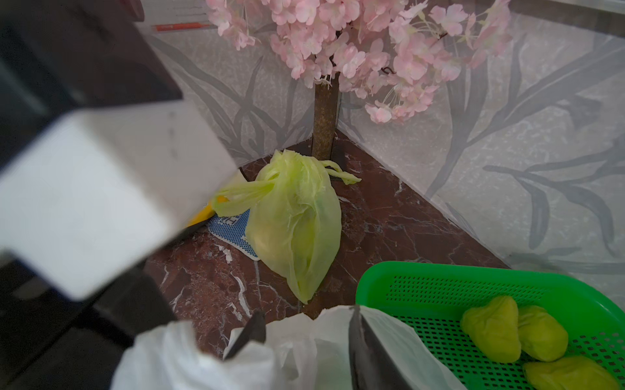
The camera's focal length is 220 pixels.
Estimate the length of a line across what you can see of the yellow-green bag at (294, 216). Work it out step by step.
True size ≈ 21.2 cm
Edges: (256, 254), (342, 171)
Size in pixels = √((342 - 256)² + (254 - 171)²) = 120 px
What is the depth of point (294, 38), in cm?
35.4
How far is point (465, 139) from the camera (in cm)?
46.1
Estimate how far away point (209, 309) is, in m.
0.383
